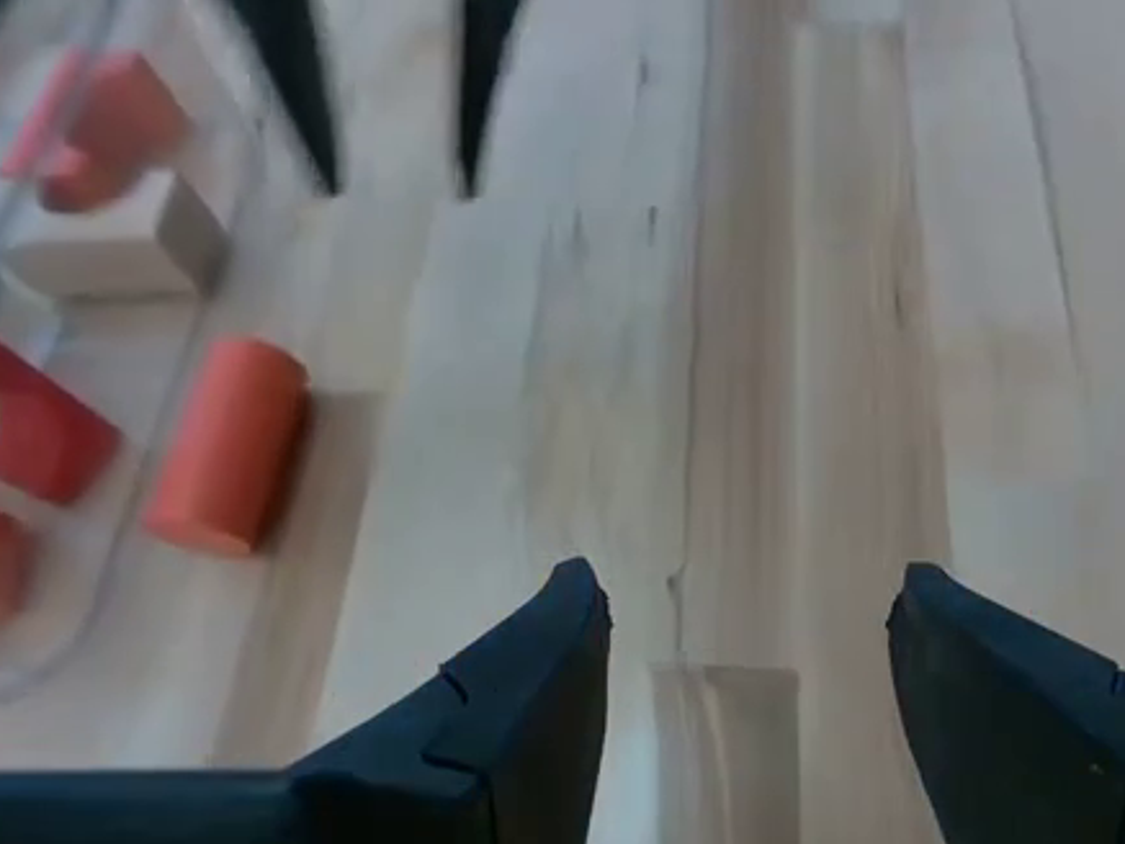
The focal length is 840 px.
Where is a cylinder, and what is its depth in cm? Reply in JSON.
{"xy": [225, 469], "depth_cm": 23.6}
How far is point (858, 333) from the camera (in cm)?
27.0
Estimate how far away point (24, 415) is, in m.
0.240
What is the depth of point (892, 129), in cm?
30.7
